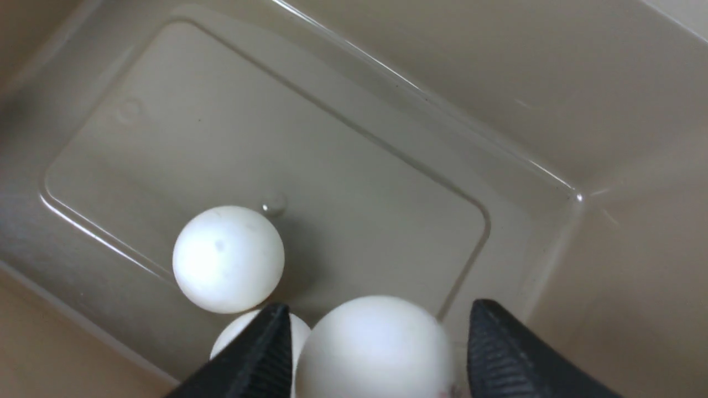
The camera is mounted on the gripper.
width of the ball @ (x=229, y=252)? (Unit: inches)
roughly 1.5 inches

